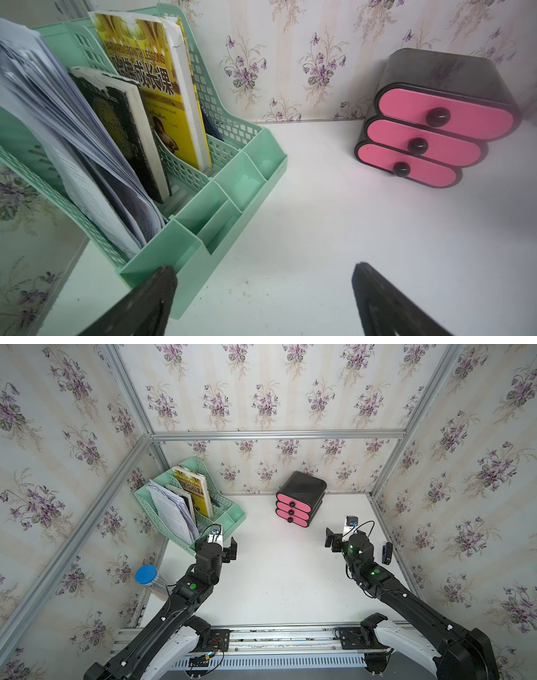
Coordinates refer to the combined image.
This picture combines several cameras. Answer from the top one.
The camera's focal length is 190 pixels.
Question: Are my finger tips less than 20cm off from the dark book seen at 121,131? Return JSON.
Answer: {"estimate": false}

